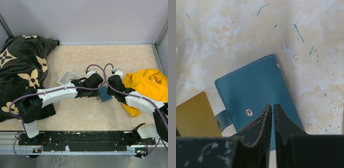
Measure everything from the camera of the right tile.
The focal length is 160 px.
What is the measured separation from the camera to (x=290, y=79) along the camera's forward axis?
0.632ft

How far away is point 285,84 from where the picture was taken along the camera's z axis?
18.2cm

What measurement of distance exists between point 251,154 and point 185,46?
0.741 feet

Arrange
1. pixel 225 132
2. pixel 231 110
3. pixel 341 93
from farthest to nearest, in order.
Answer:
pixel 225 132 > pixel 231 110 > pixel 341 93

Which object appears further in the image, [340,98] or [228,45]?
[228,45]

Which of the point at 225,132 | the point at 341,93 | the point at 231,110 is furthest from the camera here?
the point at 225,132

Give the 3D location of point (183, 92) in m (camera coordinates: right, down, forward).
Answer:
(-0.107, 0.012, 0.240)

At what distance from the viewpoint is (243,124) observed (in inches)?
7.62

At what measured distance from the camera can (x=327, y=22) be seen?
0.576 feet

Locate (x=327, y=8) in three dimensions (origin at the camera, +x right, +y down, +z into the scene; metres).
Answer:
(0.076, -0.086, 0.175)

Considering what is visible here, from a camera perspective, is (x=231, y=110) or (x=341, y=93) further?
(x=231, y=110)

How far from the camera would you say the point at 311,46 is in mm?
182

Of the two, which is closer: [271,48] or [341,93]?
[341,93]

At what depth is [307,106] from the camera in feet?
0.62

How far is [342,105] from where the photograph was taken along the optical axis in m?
0.18

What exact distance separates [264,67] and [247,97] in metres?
0.04

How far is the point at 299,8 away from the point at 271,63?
0.07m

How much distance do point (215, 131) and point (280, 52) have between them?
0.372 ft

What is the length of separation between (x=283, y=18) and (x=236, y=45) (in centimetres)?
6.7

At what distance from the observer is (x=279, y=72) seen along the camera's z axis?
18.3cm

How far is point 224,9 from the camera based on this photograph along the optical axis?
0.21 meters

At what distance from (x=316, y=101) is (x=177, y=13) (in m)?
0.22

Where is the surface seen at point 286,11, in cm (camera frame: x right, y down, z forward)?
(3.1, -8.6, 18.9)
